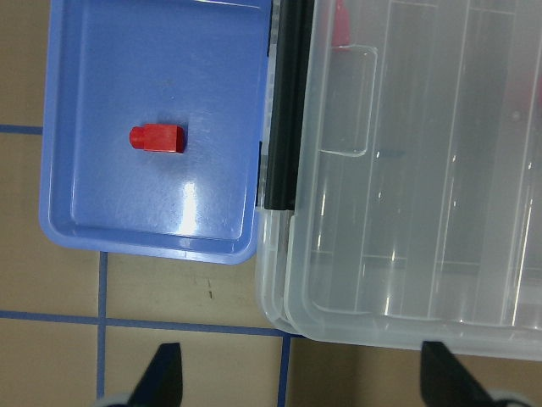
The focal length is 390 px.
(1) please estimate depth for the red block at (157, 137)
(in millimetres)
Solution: 457 mm
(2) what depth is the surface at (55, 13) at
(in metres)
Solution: 0.452 m
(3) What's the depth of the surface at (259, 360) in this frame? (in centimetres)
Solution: 51.4 cm
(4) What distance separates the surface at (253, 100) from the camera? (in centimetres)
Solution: 48.0 cm
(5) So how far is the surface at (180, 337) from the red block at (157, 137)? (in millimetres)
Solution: 257 mm
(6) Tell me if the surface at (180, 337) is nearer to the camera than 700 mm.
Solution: yes
